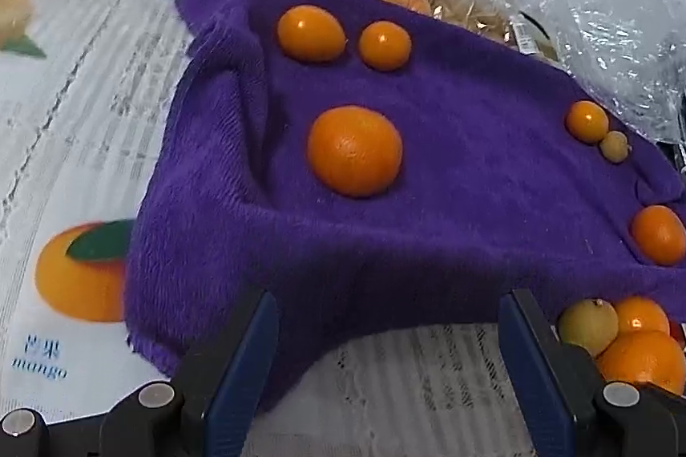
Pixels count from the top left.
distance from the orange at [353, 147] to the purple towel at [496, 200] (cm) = 10
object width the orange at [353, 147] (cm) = 4
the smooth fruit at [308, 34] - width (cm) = 4
